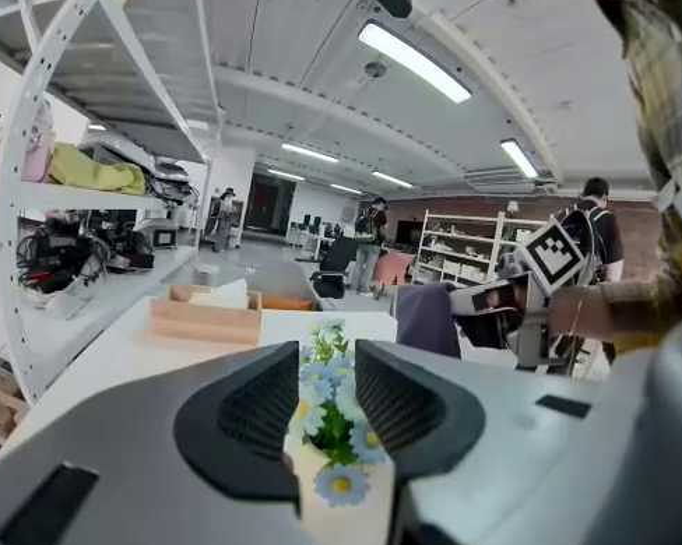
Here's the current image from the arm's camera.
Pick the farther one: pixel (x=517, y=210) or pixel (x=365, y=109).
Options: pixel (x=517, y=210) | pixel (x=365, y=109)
pixel (x=517, y=210)
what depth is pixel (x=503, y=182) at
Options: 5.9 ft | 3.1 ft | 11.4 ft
11.4 ft
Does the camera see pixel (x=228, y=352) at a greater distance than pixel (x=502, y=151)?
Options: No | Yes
No
